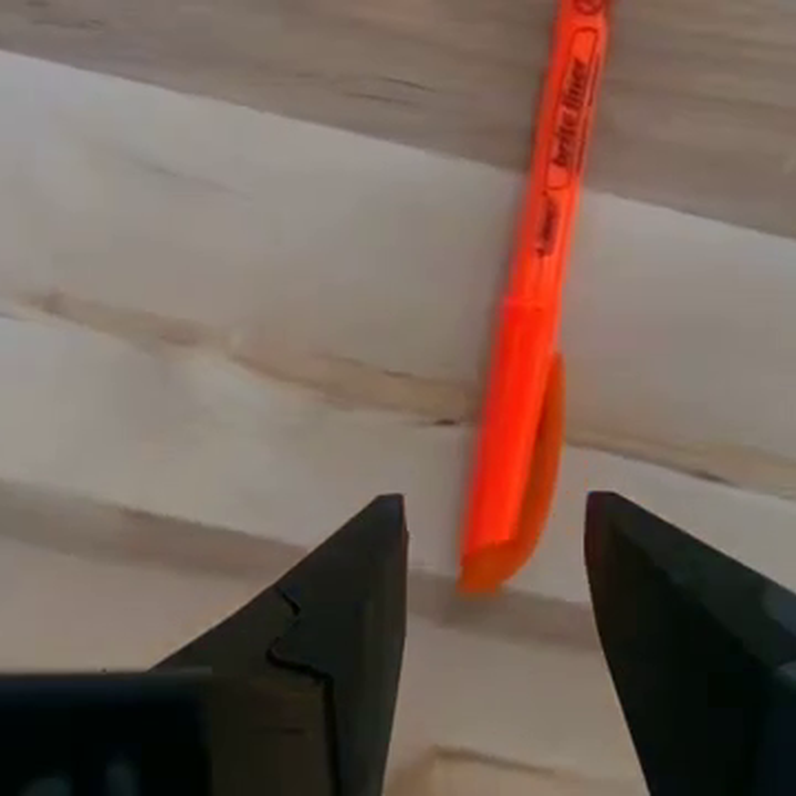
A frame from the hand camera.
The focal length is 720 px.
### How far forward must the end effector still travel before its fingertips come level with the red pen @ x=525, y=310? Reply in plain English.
Approximately 0.045 m.

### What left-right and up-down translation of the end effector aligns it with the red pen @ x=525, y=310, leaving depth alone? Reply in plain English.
Approximately 0.007 m right and 0.022 m up.

